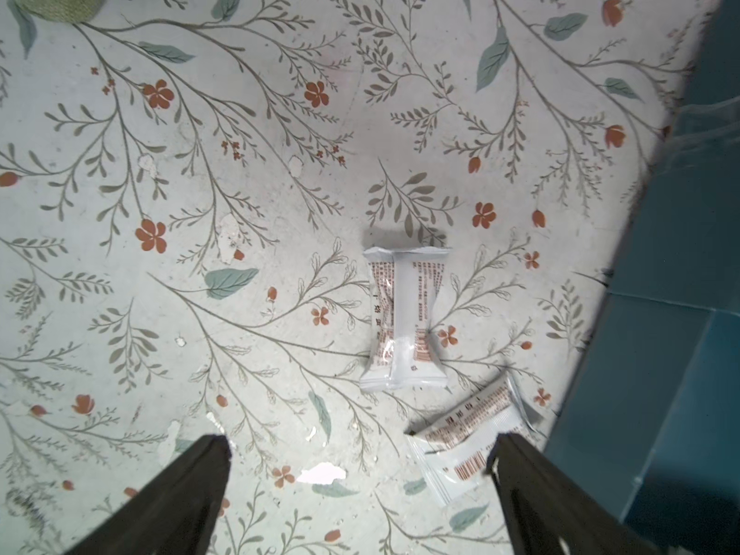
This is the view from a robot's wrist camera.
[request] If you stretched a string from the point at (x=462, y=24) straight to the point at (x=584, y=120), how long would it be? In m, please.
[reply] 0.103 m
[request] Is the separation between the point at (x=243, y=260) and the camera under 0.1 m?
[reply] No
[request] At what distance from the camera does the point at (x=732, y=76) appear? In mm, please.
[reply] 181 mm
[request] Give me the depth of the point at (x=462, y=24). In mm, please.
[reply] 195 mm
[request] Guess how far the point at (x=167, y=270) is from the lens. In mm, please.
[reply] 185 mm
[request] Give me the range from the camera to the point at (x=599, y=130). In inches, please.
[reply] 8.4 in
